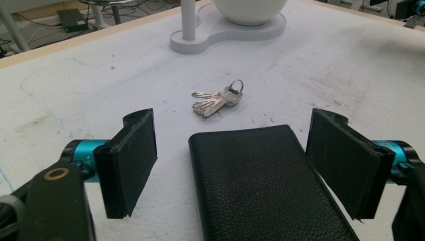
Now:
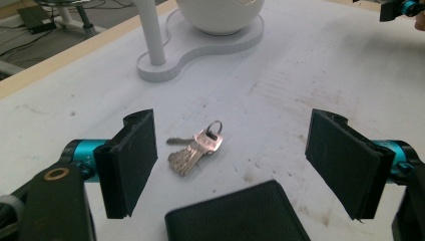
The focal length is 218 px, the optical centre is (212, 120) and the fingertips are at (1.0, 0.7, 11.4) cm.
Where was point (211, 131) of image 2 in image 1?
[233, 88]
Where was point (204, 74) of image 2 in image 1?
[229, 53]
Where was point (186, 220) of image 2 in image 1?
[208, 140]
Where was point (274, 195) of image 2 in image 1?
[285, 135]
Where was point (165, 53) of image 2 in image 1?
[196, 33]
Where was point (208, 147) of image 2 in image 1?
[230, 99]
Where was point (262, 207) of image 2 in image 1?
[274, 141]
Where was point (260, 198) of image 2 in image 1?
[273, 135]
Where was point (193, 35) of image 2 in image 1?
[222, 23]
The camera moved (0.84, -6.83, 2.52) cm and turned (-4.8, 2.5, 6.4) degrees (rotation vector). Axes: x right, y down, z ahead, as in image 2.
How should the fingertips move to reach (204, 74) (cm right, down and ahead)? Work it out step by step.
Same point in image 1: (229, 53)
Lens distortion: small
Without the rotation = (229, 53) rotated by (4.8, -2.5, -6.4) degrees = (211, 32)
Parallax in y = 32 - 74 = -42 px
Pixels from centre = 32 - 120 = -88 px
Depth = (focal length · move down - pixels from centre · move ahead) / parallax = (218 · (-6.83) - (-88) · 2.52) / (-42) = (-1488.94 - (-221.76)) / (-42) = -1267.18 / (-42) = 30.2 cm
Right of the camera = (x - centre x) · depth / focal length = (204 - 212) · 30.2 / 218 = -1.1 cm
Down from the camera = (y - centre y) · depth / focal length = (74 - 120) · 30.2 / 218 = -6.4 cm
Offset = (right, down, depth) - fingertips = (-1.1, -6.4, 30.2) - (1.0, 0.7, 11.4) = (-2.1, -7.1, 18.8) cm
Between the fingers? no
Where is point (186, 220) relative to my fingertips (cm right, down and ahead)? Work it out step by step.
Same point in image 1: (208, 140)
Lens distortion: small
Without the rotation = (208, 140) rotated by (4.8, -2.5, -6.4) degrees = (200, 123)
Parallax in y = 123 - 220 = -97 px
Pixels from centre = 123 - 120 = 3 px
Depth = (focal length · move down - pixels from centre · move ahead) / parallax = (218 · (-6.83) - 3 · 2.52) / (-97) = (-1488.94 - 7.56) / (-97) = -1496.5 / (-97) = 15.4 cm
Right of the camera = (x - centre x) · depth / focal length = (186 - 212) · 15.4 / 218 = -1.8 cm
Down from the camera = (y - centre y) · depth / focal length = (220 - 120) · 15.4 / 218 = 7.1 cm
Offset = (right, down, depth) - fingertips = (-1.8, 7.1, 15.4) - (1.0, 0.7, 11.4) = (-2.8, 6.4, 4.0) cm
Between the fingers? no
